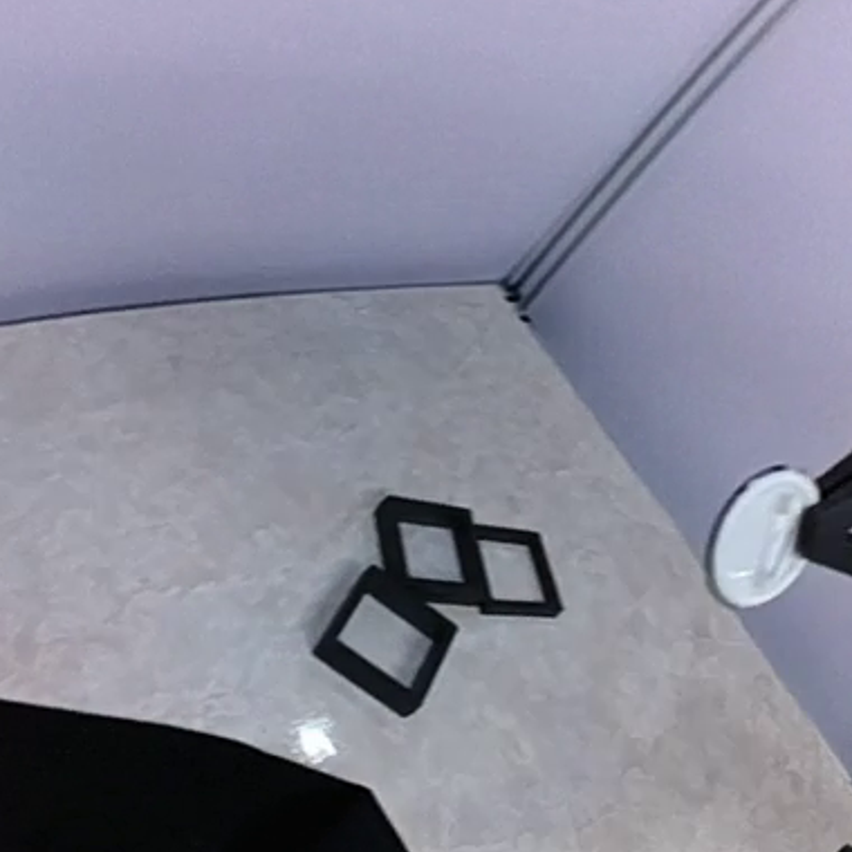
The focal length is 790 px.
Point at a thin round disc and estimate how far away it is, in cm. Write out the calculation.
Pixel: (756, 561)
Edges: (743, 607), (777, 469)
Size in pixels = sqrt((777 - 743)**2 + (607 - 469)**2) = 142 px
Actual size ~ 4.0 cm
Distance = focal length * actual size / size in pixels = 790 * 4.0 / 142 = 22.3 cm
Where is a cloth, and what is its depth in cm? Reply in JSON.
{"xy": [10, 828], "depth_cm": 28.0}
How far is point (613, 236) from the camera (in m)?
0.80
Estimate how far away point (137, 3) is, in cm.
32.6
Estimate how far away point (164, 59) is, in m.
0.37
